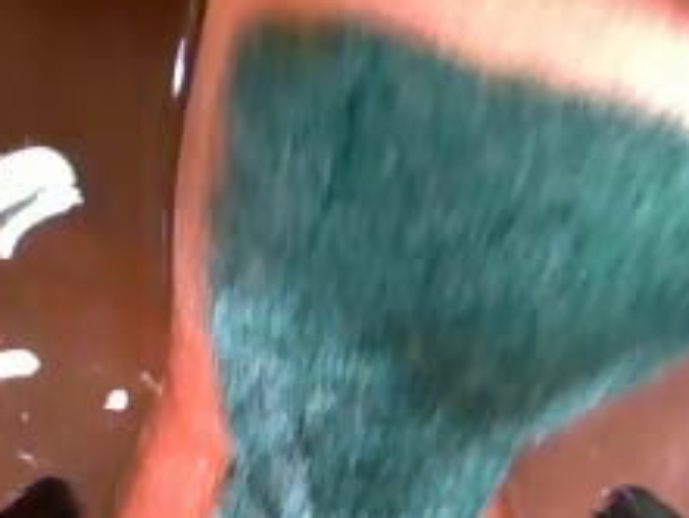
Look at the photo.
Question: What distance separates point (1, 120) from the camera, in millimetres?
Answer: 94 mm.

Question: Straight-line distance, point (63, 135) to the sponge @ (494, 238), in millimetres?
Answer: 44 mm.

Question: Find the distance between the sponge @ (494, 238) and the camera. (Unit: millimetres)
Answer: 75 mm.

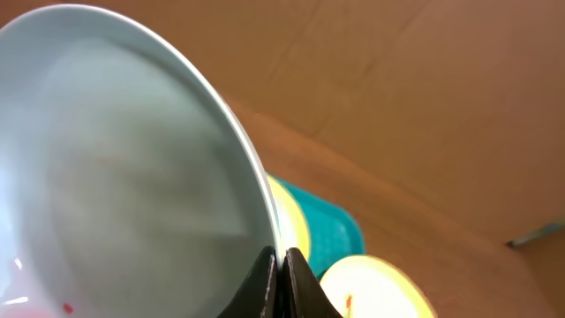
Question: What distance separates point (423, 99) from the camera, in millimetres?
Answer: 574 mm.

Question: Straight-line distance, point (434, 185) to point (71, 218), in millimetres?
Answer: 756 mm.

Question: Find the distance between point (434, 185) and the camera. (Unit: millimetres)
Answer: 715 mm.

